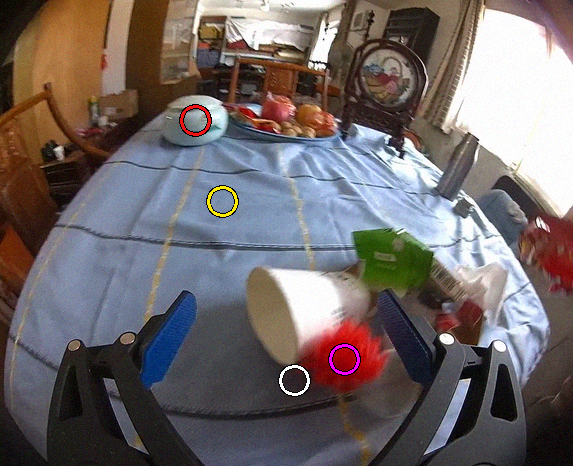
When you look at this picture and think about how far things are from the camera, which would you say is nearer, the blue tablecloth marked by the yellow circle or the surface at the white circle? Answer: The surface at the white circle
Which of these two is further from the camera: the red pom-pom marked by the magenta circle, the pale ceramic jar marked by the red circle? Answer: The pale ceramic jar
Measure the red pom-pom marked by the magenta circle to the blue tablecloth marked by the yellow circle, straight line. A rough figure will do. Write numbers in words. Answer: Twenty-four centimetres
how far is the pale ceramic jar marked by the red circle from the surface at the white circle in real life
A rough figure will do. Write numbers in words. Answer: Forty-two centimetres
